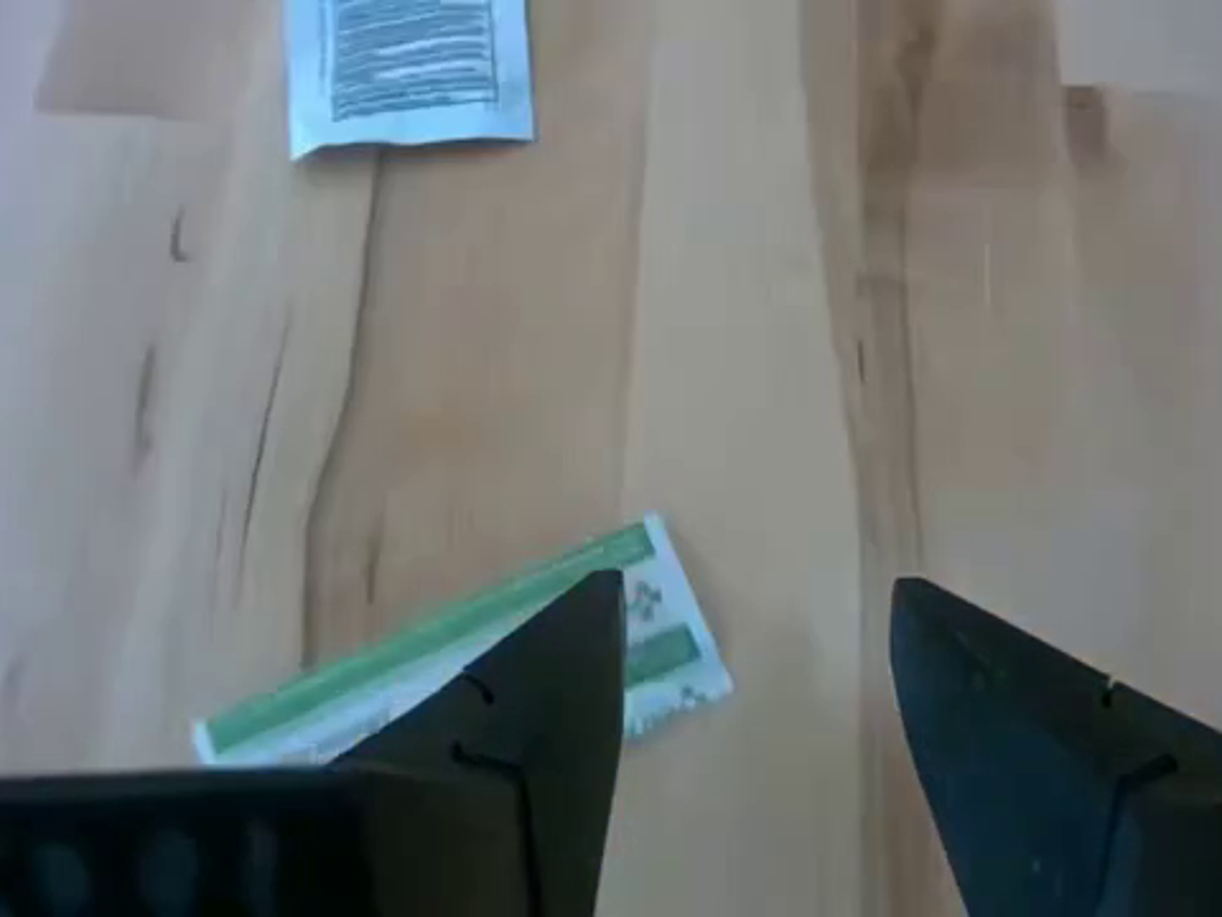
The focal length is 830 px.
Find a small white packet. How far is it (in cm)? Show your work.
Location: (411, 67)
Edges: (288, 80), (529, 70)
Size in the image = √((529 - 288)² + (80 - 70)²) = 241 px
Real size ≈ 5.1 cm
Distance = focal length × real size / size in the image = 830 × 5.1 / 241 = 17.6 cm
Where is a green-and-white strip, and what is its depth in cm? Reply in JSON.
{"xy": [296, 724], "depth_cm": 14.2}
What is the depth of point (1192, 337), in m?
0.16
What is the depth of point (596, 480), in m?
0.15
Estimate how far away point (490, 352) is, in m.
0.16
